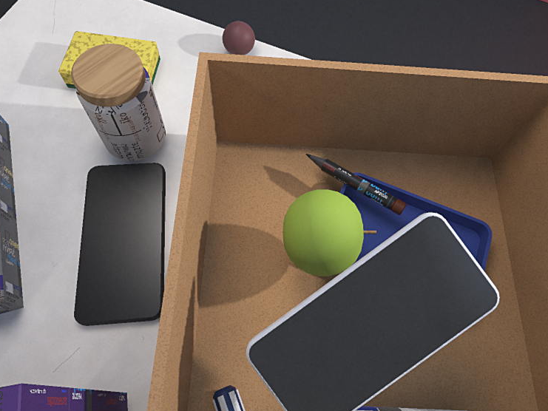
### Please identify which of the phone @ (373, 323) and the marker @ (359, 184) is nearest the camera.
The phone.

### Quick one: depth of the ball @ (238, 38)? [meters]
~0.472 m.

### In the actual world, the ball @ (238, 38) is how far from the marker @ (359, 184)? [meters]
~0.210 m.

